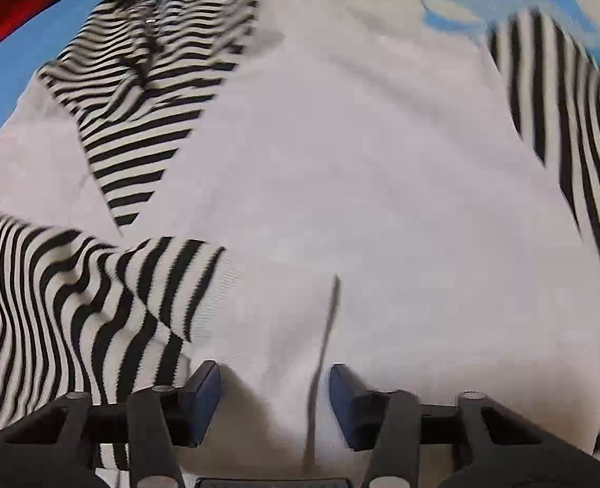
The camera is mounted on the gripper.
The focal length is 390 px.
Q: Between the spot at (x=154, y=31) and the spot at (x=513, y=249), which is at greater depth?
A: The spot at (x=154, y=31), by depth.
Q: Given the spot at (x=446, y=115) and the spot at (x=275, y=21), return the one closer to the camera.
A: Pretty sure it's the spot at (x=446, y=115).
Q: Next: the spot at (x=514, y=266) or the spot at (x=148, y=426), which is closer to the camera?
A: The spot at (x=148, y=426) is closer.
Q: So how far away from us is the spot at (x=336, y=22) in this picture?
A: The camera is 28.3 cm from the spot at (x=336, y=22).
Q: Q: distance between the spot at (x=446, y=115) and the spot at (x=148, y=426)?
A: Close to 23.3 cm.
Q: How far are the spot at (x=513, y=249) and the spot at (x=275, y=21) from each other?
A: It comes to 24.2 cm.
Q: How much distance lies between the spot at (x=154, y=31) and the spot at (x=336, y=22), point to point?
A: Roughly 18.4 cm in a straight line.
